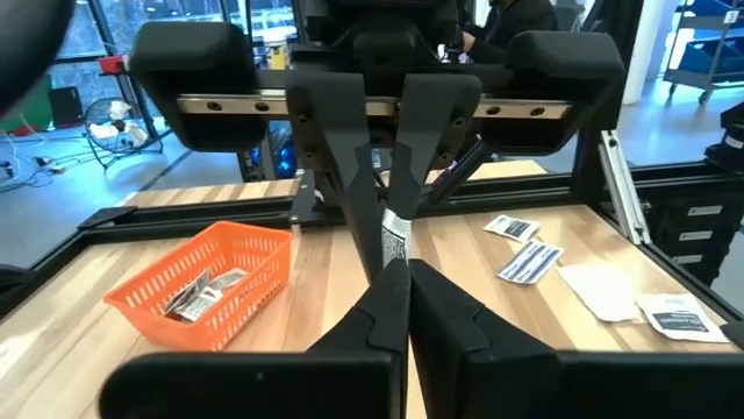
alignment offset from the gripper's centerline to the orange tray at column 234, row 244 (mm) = 186 left / 142 down
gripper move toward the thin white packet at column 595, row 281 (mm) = 228 right / 151 down / 258 forward
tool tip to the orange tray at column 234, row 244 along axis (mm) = 330
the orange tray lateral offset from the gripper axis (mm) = 186 left
